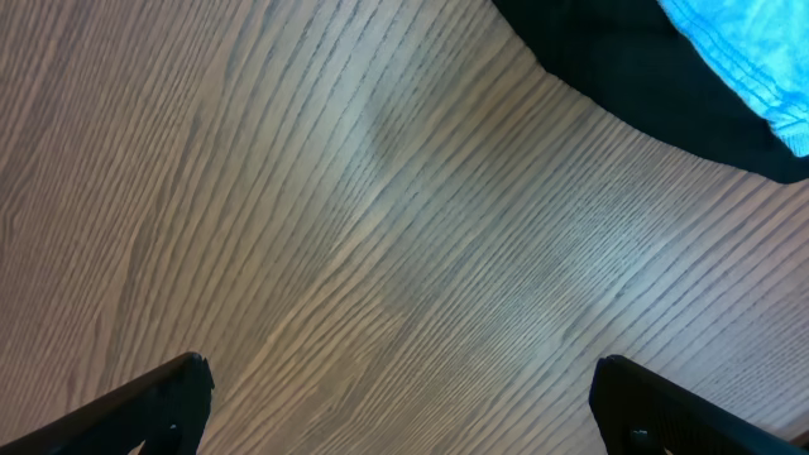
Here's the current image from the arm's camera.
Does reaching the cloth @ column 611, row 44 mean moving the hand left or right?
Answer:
Right
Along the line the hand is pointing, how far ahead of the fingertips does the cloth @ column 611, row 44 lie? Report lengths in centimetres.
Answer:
16.8 cm
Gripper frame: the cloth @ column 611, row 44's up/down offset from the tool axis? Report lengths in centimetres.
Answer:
Up by 6.9 cm
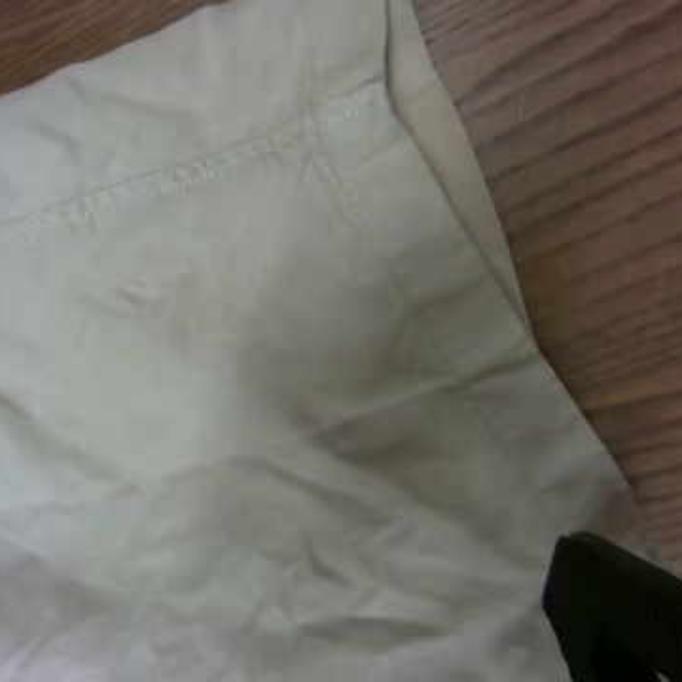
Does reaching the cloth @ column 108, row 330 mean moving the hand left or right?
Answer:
Left
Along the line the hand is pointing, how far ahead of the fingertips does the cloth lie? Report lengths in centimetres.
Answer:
14.6 cm
